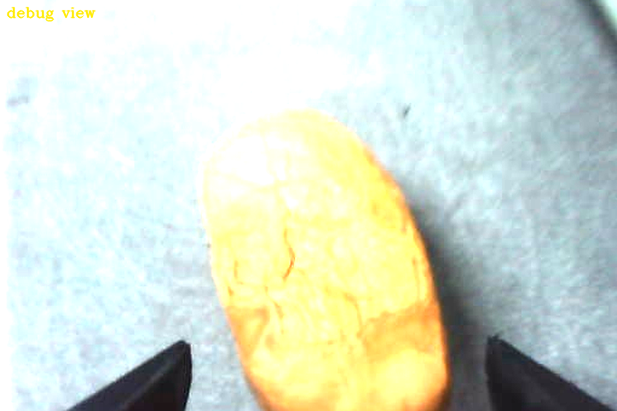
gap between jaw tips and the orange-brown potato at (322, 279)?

19 mm.

